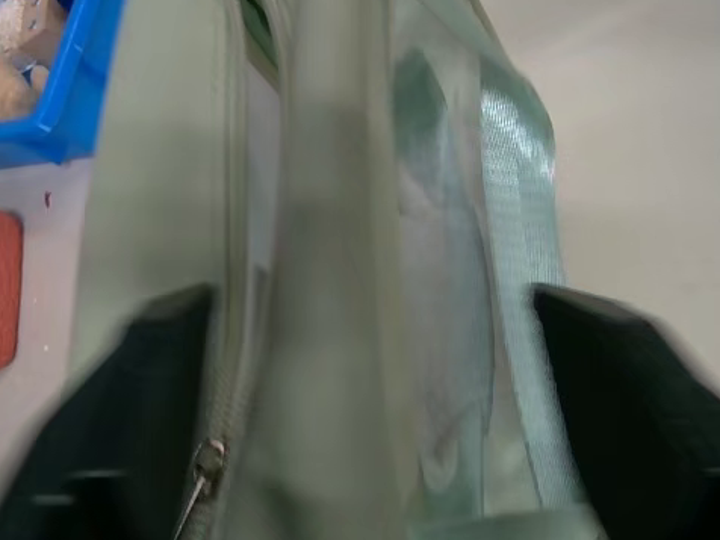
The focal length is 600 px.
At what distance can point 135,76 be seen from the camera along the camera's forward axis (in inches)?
5.46

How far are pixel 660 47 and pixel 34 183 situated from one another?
425mm

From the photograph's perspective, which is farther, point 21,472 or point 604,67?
point 604,67

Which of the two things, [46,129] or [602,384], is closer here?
[602,384]

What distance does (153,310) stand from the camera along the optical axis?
0.091m

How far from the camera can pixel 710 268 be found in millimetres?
209

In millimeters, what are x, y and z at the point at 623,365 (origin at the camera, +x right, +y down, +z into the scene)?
(33, 12, 76)

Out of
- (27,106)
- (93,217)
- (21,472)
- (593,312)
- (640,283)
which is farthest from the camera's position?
(27,106)

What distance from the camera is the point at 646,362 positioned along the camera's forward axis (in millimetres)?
76

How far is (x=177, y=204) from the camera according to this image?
4.97 inches

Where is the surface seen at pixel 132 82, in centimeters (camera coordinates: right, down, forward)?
(-5.4, -4.4, 13.9)

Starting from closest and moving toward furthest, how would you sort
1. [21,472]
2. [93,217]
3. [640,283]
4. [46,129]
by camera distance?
[21,472] < [93,217] < [640,283] < [46,129]

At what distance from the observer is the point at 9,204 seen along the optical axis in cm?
45.6

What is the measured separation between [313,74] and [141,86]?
4.5 cm

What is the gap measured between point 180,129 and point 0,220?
36.0 centimetres

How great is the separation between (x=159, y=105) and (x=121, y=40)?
2.3cm

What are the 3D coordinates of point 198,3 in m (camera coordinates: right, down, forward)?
(-0.038, -0.063, 0.139)

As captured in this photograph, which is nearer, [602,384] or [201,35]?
[602,384]

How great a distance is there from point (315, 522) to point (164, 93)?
3.89 inches

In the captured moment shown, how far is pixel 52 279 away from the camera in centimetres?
40.1

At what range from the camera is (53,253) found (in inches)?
16.13

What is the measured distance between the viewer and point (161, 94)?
135 millimetres

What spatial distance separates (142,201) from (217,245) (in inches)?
0.89
